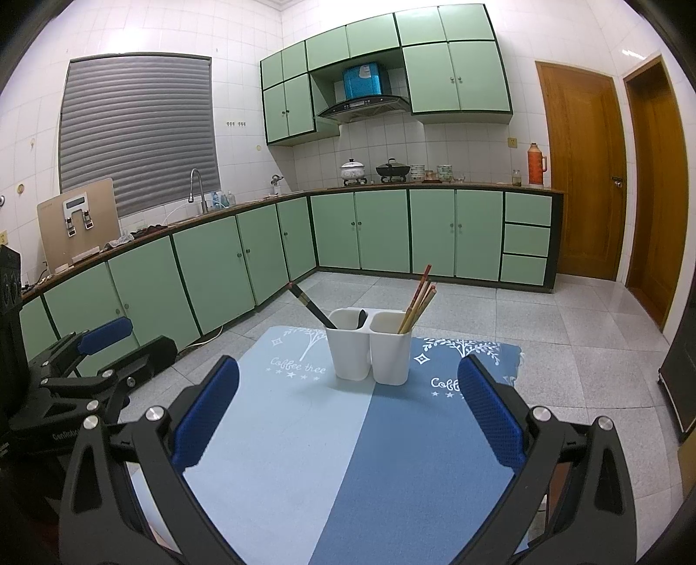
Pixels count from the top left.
depth at the surface at <390, 98>: 172cm
depth at the surface at <206, 240>: 150cm
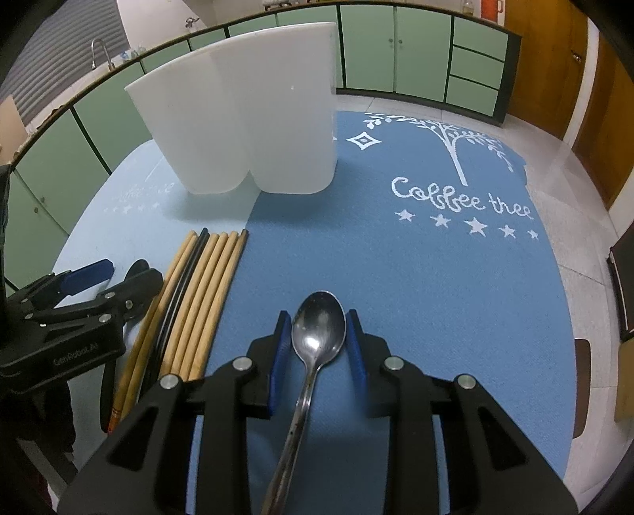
depth at the surface at <179, 135>: 14cm
depth at the surface at <192, 425>: 6cm
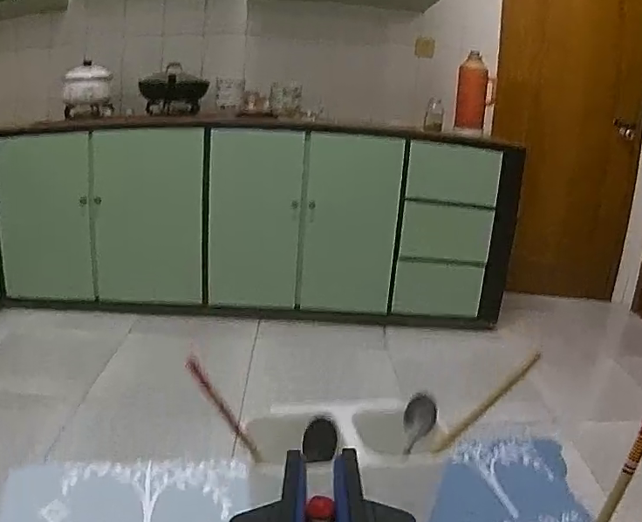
depth at the surface at <30, 422>: 132cm
depth at the surface at <433, 51>: 235cm
